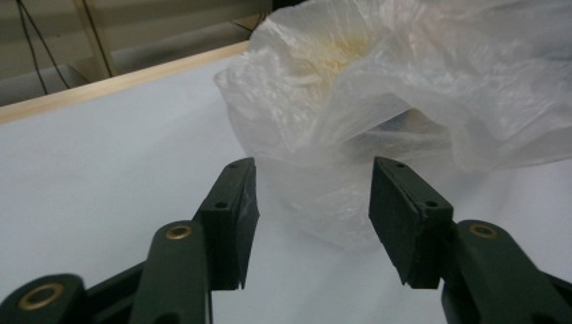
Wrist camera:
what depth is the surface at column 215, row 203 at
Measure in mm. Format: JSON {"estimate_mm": 76}
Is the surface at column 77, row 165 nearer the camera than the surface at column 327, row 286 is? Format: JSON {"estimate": false}
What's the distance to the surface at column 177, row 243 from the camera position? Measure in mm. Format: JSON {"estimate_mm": 65}
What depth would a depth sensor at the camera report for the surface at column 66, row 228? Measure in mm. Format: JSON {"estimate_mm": 213}
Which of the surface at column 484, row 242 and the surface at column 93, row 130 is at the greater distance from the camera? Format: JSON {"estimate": "surface at column 93, row 130"}
